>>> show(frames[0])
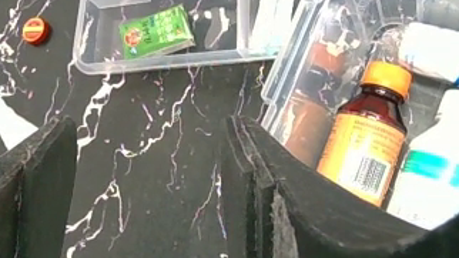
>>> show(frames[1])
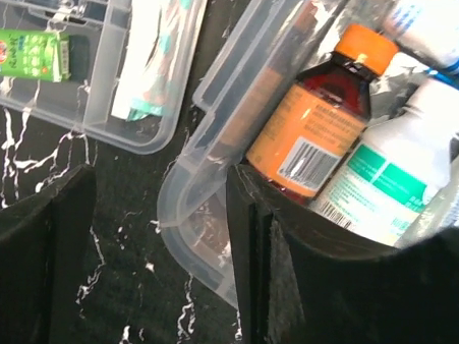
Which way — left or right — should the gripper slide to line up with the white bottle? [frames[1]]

right

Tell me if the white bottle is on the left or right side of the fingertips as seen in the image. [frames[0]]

right

